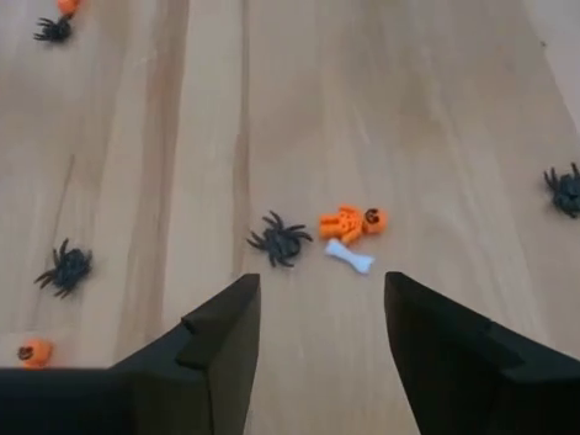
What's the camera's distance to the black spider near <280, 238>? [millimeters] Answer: 226
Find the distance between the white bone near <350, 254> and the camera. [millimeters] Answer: 218
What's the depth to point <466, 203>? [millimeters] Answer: 223
